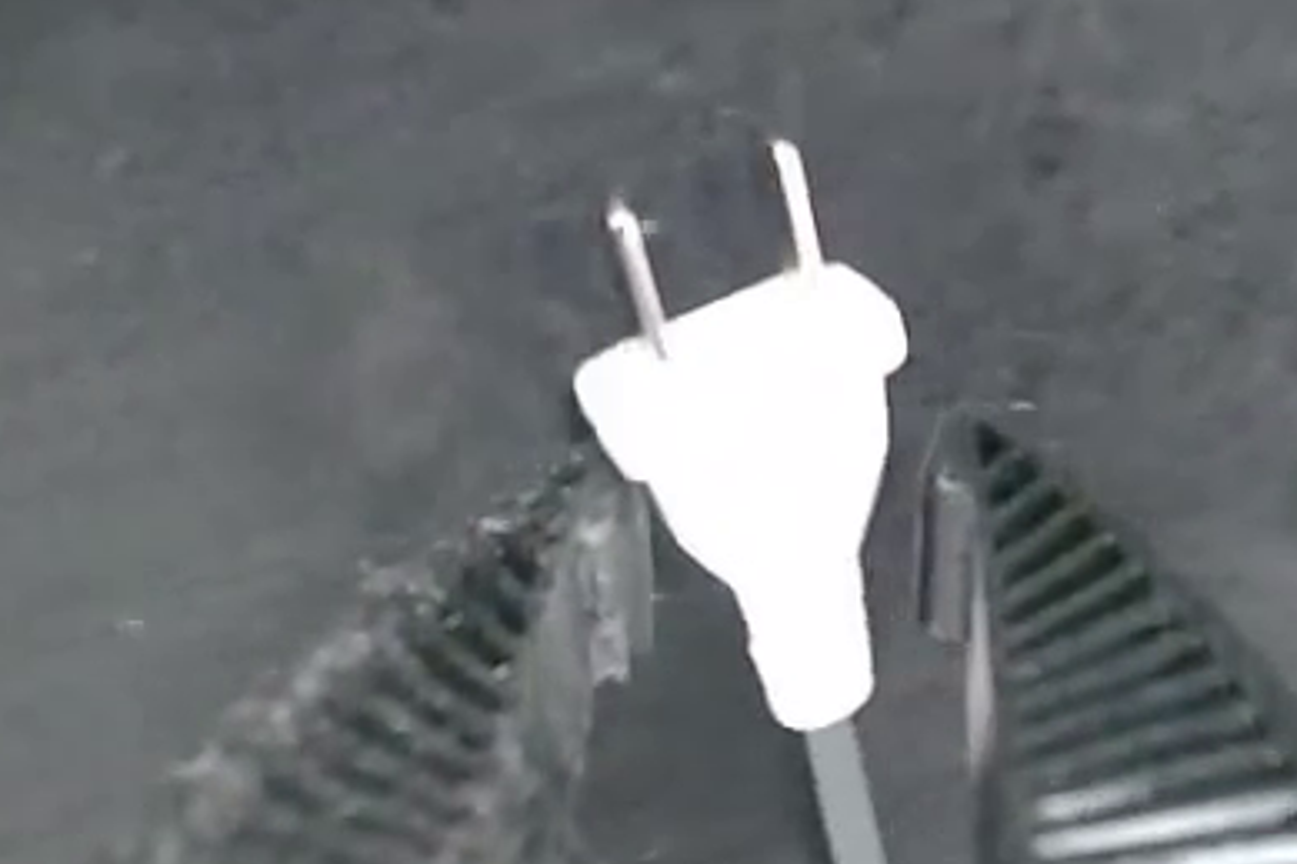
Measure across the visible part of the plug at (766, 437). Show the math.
True size ≈ 2.3 cm
Edge pixels: (657, 507), (905, 350)
Apparent size = √((905 − 657)² + (507 − 350)²) = 294 px
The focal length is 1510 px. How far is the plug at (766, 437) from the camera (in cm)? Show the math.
Depth = focal length × true size ÷ apparent size = 1510 × 2.3 ÷ 294 = 11.8 cm
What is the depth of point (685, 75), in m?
0.111
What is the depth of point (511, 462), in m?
0.119
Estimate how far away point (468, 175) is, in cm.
11.0
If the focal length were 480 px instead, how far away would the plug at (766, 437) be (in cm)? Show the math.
Depth = focal length × true size ÷ apparent size = 480 × 2.3 ÷ 294 = 3.8 cm
